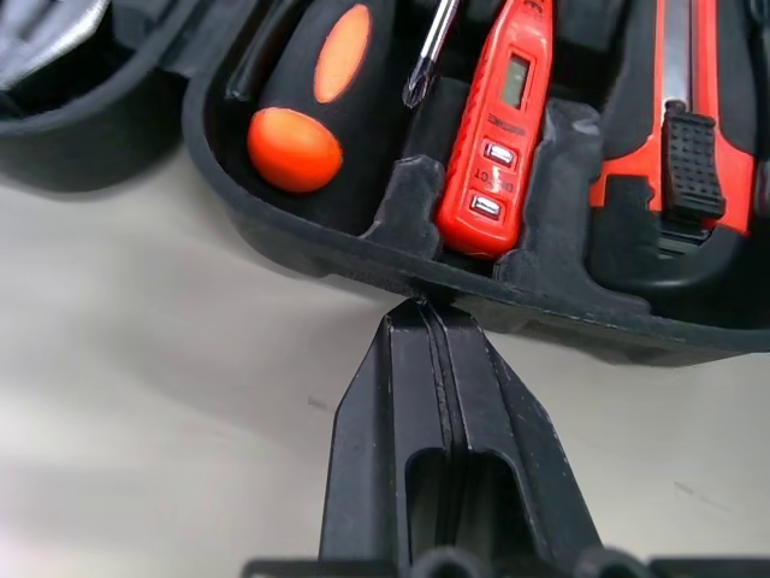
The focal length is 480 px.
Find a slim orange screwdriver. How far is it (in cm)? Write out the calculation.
Position in the image: (503, 134)
Edges: (462, 118), (538, 133)
Apparent size = √((538 − 462)² + (133 − 118)²) = 77 px
Real size ≈ 1.8 cm
Depth = focal length × real size ÷ apparent size = 480 × 1.8 ÷ 77 = 11.2 cm
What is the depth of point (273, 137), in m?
0.099
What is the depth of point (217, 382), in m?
0.099
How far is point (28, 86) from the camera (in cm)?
9.6
